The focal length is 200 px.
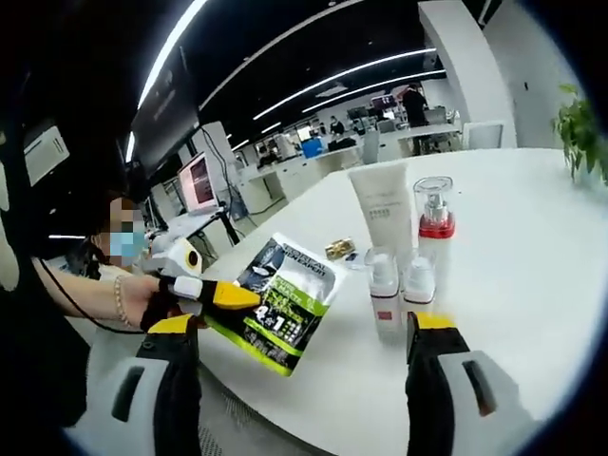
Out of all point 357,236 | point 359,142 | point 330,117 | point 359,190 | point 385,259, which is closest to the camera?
point 385,259

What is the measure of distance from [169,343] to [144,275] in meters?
0.201

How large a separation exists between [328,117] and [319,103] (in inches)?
19.90

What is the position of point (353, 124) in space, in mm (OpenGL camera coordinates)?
(1443, 2870, -4904)

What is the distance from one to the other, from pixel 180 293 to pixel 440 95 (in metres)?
6.350

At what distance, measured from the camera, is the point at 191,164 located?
29.79 inches

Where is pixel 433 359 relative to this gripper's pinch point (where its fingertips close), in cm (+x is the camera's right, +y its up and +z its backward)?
(4.2, 0.3, 7.3)

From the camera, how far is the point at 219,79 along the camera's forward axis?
2634mm

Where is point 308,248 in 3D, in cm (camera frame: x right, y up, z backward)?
(1.6, -4.9, -49.6)

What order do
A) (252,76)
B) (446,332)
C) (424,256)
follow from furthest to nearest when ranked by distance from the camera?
1. (252,76)
2. (424,256)
3. (446,332)

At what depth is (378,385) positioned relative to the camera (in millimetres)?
156

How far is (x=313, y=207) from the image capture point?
30.04 inches

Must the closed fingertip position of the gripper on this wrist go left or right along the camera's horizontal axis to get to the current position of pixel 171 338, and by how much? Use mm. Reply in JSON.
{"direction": "left", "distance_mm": 76}

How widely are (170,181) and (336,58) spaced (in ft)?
16.644

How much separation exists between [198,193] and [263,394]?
31.97 inches

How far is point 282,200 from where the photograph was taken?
405.5 centimetres

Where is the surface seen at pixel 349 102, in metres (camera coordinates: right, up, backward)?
(1.332, 3.554, -4.727)

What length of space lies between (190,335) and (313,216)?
2.020 ft

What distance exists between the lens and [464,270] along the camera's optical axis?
0.764ft

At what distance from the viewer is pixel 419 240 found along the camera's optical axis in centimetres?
17.4

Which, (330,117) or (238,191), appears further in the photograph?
(330,117)

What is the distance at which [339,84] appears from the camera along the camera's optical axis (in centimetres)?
445.6

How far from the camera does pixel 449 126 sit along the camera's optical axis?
6.275ft

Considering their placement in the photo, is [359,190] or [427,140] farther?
[427,140]

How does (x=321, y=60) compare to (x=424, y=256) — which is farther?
(x=321, y=60)

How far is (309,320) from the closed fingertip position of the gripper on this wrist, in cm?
8.2

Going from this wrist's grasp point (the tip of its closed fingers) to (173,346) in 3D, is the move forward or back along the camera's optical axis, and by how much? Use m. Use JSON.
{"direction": "back", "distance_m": 0.059}
